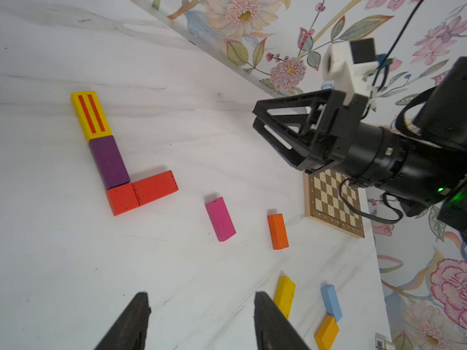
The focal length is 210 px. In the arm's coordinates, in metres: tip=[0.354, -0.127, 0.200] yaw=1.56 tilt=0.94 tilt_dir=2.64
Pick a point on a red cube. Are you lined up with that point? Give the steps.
Red cube: pixel (122, 198)
Spot straight below the gripper: (114, 278)
Gap right in the picture: about -0.004 m
Gap up in the picture: about 0.085 m
Picture right, in the arm's axes = (cos(yaw), sin(yaw)) = (cos(1.56), sin(1.56)) = (0.011, 1.000)
Picture up, in the arm's axes = (-sin(yaw), cos(yaw)) = (-1.000, 0.011)
Move = gap right * picture right + gap up * picture up = -0.004 * (0.011, 1.000) + 0.085 * (-1.000, 0.011) = (-0.085, -0.003) m
Target = tip + move = (0.354, -0.127) + (-0.085, -0.003) = (0.269, -0.130) m
Length of the move = sqrt((-0.085)^2 + (-0.003)^2) = 0.085 m
Lined up (within 0.02 m)? 0.085 >= 0.02, so no
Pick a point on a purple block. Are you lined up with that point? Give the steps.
Purple block: pixel (108, 162)
Spot straight below the gripper: (114, 278)
Gap right in the picture: about -0.024 m
Gap up in the picture: about 0.126 m
Picture right, in the arm's axes = (cos(yaw), sin(yaw)) = (cos(1.56), sin(1.56)) = (0.011, 1.000)
Picture up, in the arm's axes = (-sin(yaw), cos(yaw)) = (-1.000, 0.011)
Move = gap right * picture right + gap up * picture up = -0.024 * (0.011, 1.000) + 0.126 * (-1.000, 0.011) = (-0.126, -0.023) m
Target = tip + move = (0.354, -0.127) + (-0.126, -0.023) = (0.228, -0.150) m
Length of the move = sqrt((-0.126)^2 + (-0.023)^2) = 0.128 m
Lined up (within 0.02 m)? 0.128 >= 0.02, so no
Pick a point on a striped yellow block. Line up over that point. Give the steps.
Striped yellow block: pixel (91, 114)
Spot straight below the gripper: (114, 278)
Gap right in the picture: about -0.051 m
Gap up in the picture: about 0.177 m
Picture right, in the arm's axes = (cos(yaw), sin(yaw)) = (cos(1.56), sin(1.56)) = (0.011, 1.000)
Picture up, in the arm's axes = (-sin(yaw), cos(yaw)) = (-1.000, 0.011)
Move = gap right * picture right + gap up * picture up = -0.051 * (0.011, 1.000) + 0.177 * (-1.000, 0.011) = (-0.178, -0.049) m
Target = tip + move = (0.354, -0.127) + (-0.178, -0.049) = (0.176, -0.176) m
Length of the move = sqrt((-0.178)^2 + (-0.049)^2) = 0.185 m
Lined up before moving (within 0.02 m)? 0.185 >= 0.02, so no
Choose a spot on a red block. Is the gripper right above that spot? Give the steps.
Red block: pixel (156, 187)
Spot straight below the gripper: (114, 278)
Gap right in the picture: about 0.038 m
Gap up in the picture: about 0.105 m
Picture right, in the arm's axes = (cos(yaw), sin(yaw)) = (cos(1.56), sin(1.56)) = (0.011, 1.000)
Picture up, in the arm's axes = (-sin(yaw), cos(yaw)) = (-1.000, 0.011)
Move = gap right * picture right + gap up * picture up = 0.038 * (0.011, 1.000) + 0.105 * (-1.000, 0.011) = (-0.105, 0.039) m
Target = tip + move = (0.354, -0.127) + (-0.105, 0.039) = (0.249, -0.088) m
Length of the move = sqrt((-0.105)^2 + 0.039^2) = 0.112 m
Lined up (within 0.02 m)? 0.112 >= 0.02, so no
